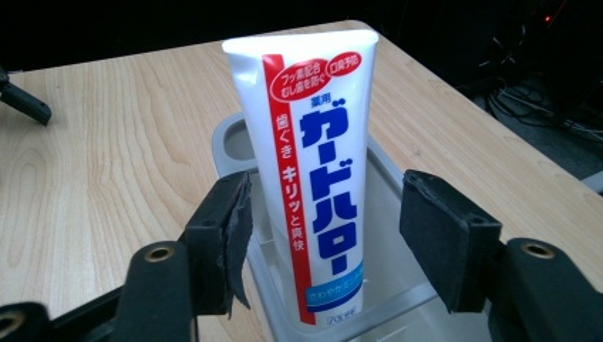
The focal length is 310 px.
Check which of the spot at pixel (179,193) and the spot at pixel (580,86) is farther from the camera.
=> The spot at pixel (580,86).
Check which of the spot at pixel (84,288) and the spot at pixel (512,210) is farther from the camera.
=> The spot at pixel (512,210).
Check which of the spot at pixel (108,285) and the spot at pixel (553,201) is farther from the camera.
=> The spot at pixel (553,201).
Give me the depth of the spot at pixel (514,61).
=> Roughly 139.0 cm.
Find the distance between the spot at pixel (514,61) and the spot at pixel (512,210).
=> Roughly 146.1 cm.
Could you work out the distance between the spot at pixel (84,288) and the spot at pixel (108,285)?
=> Roughly 1.5 cm.
